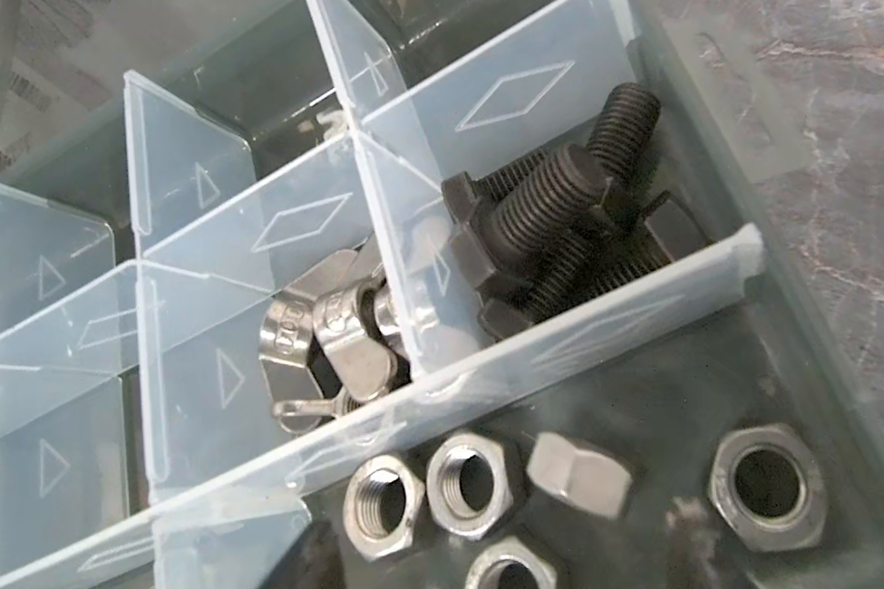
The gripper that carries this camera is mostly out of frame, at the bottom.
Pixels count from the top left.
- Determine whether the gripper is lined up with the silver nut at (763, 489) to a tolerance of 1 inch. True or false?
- false
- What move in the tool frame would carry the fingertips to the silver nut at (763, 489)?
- right 2.5 inches / down 1.3 inches / forward 1.5 inches
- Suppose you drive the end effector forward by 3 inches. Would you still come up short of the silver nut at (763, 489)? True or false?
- false
